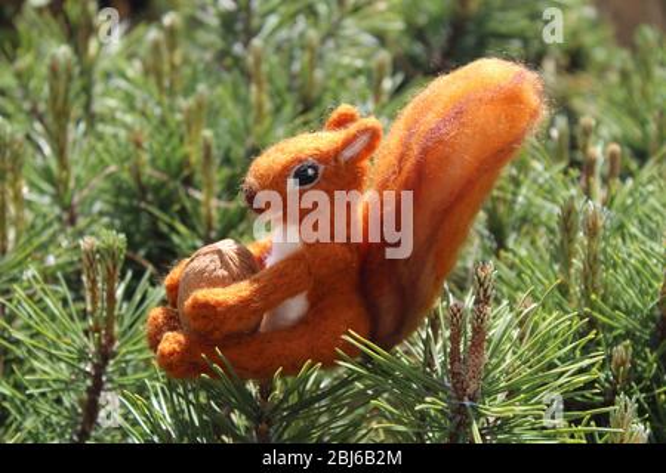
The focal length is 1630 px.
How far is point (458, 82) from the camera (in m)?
0.66
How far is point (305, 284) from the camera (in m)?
0.65
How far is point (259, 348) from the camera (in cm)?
65.3
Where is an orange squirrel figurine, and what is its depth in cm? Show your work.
Location: (358, 272)
Edge pixels: (172, 376), (536, 74)
Size in the image = sqrt((536 - 172)^2 + (376 - 74)^2) = 473 px
Real size: about 19.0 cm
Distance = focal length * real size / size in the image = 1630 * 19.0 / 473 = 65.5 cm
